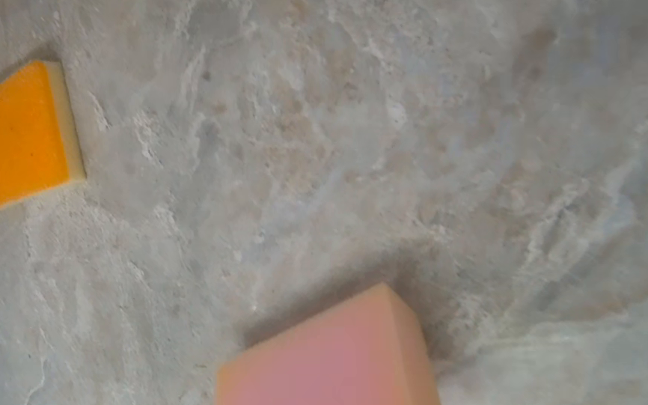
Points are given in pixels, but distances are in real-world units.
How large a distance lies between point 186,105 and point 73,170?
8.6cm

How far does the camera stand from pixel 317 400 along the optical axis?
0.201 m

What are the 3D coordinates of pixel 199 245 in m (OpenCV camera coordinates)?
(-0.071, 0.023, 0.274)

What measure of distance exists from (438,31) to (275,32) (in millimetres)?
73

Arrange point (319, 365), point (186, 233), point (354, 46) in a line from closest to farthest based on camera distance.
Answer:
point (319, 365), point (354, 46), point (186, 233)

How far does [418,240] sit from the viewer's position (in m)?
0.233

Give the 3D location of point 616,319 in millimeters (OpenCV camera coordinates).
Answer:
(104, 42, 210)

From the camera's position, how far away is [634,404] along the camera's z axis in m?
0.210

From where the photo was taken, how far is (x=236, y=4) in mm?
257

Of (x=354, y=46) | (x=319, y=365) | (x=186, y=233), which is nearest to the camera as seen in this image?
(x=319, y=365)

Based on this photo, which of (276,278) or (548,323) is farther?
(276,278)

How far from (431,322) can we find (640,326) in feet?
0.232

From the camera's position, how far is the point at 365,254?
241 mm

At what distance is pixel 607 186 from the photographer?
0.210 meters

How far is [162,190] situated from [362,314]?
13.8cm

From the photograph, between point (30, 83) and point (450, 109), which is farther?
point (30, 83)

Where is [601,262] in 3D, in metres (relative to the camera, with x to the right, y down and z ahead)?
(0.098, 0.023, 0.211)

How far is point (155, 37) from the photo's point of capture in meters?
0.276

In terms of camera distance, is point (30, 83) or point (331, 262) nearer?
point (331, 262)

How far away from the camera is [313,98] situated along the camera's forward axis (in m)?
0.247

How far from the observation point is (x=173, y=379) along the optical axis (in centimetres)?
28.8

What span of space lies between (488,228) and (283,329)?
0.347 feet

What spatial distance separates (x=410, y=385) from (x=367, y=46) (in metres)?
0.135
